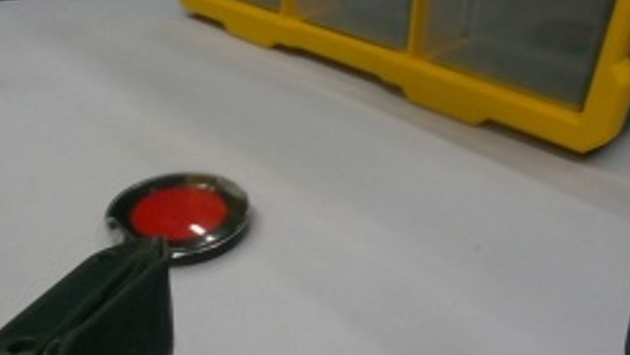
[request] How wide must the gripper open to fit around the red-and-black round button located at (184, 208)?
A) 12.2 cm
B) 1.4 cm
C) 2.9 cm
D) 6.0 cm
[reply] D)
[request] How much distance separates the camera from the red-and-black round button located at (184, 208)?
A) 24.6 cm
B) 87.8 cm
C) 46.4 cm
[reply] A)
